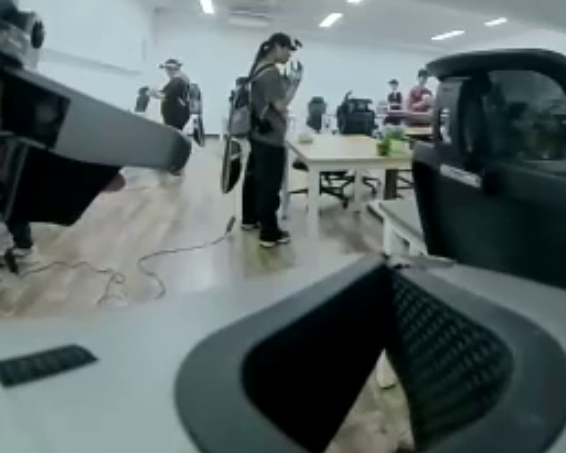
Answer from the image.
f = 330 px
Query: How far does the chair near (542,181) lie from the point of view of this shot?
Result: The chair near (542,181) sits about 29 centimeters away.
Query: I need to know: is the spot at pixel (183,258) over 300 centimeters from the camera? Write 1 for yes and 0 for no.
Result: 0
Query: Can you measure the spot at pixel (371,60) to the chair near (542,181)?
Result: The distance is about 434 centimeters.
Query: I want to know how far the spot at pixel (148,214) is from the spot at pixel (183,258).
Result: About 89 centimeters apart.
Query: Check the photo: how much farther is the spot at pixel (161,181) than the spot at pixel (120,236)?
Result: 142 centimeters, approximately.
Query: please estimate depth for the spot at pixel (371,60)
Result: Looks like 395 centimeters.
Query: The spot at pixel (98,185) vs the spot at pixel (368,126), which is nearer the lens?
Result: Pretty sure it's the spot at pixel (98,185).
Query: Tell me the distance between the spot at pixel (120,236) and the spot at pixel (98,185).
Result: Around 264 centimeters.
